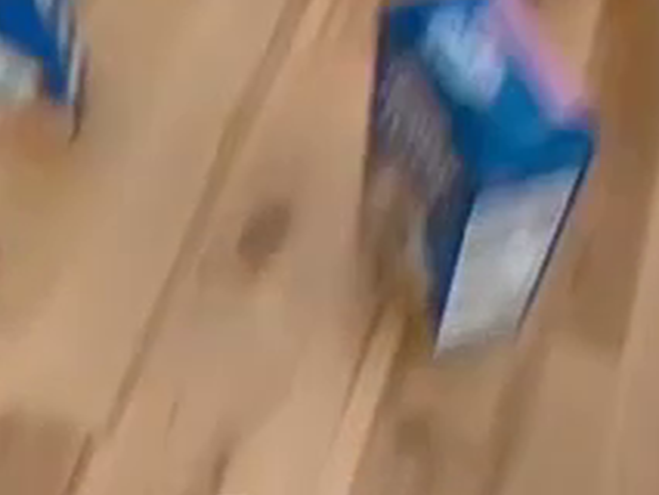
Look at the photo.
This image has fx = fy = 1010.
1. Depth reading at the spot at (456,177)?
305 mm from the camera.
2. Compared with the spot at (156,75), is the spot at (406,422) farther from the camera? Answer yes or no.
No
3. Where along the depth axis is the spot at (205,221), counting from the camera?
Roughly 424 mm from the viewpoint.
4. Next, the distance between the spot at (205,221) and the spot at (239,97).
It's about 67 mm.
